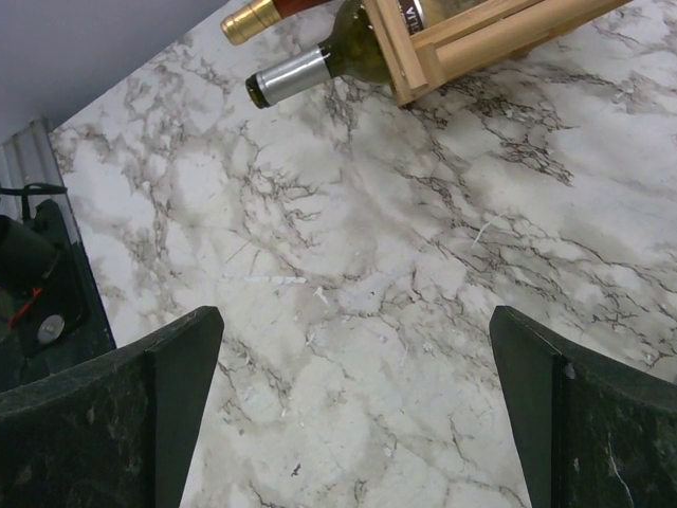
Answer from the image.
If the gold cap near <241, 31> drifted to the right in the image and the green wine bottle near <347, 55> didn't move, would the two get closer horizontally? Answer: Yes.
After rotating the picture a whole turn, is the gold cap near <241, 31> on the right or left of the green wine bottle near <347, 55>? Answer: Left.
